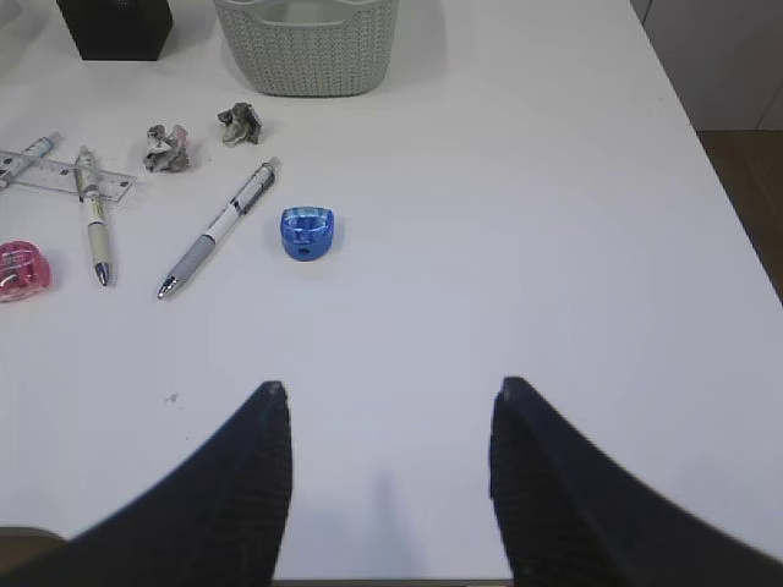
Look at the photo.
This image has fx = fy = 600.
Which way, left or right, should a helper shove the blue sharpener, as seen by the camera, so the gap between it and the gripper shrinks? Right
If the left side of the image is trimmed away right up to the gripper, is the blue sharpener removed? Yes
